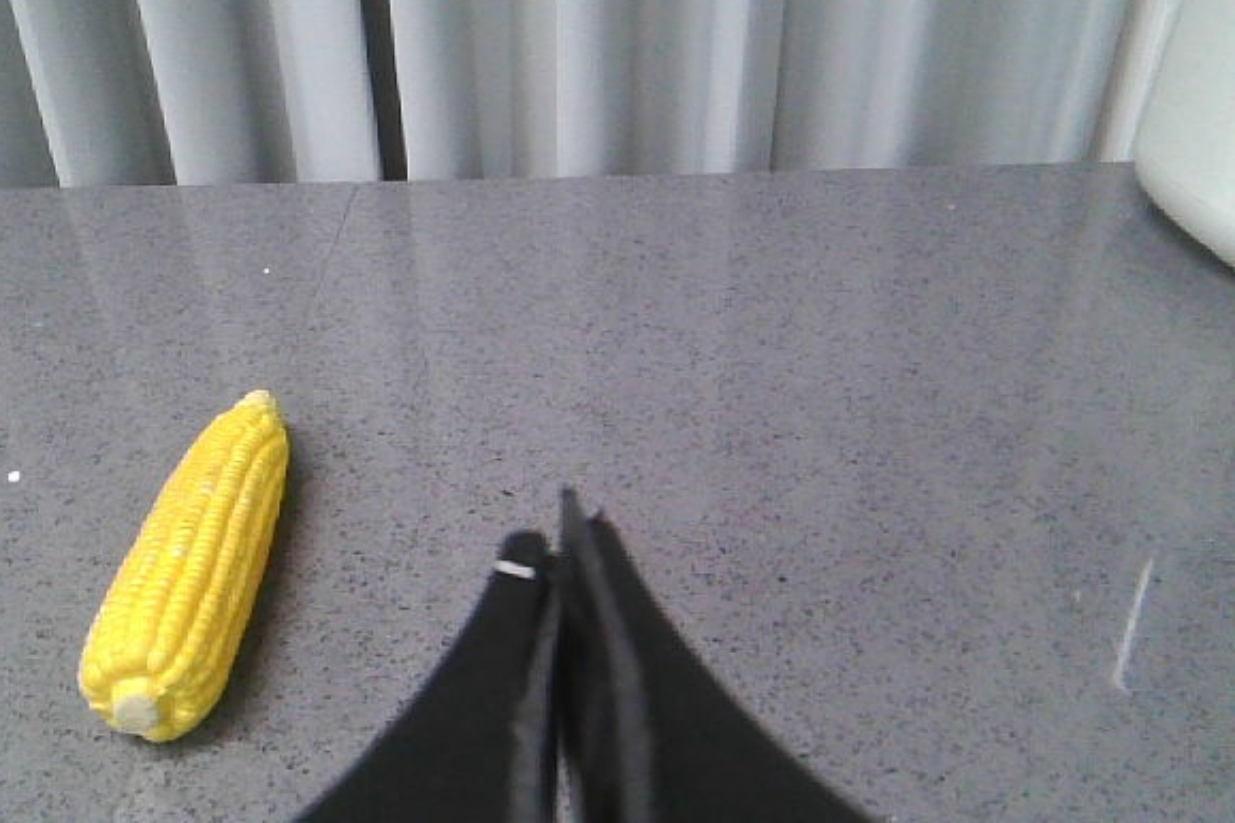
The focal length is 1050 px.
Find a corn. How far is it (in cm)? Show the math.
Position in the image: (171, 621)
Endpoints: (137, 541), (259, 584)
Size in the image = √((259 - 137)² + (584 - 541)²) = 129 px
Real size ≈ 4.7 cm
Depth = focal length · real size / size in the image = 1050 · 4.7 / 129 = 38.3 cm
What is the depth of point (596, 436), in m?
0.512
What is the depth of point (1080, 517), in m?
0.457
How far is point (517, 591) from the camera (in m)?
0.096
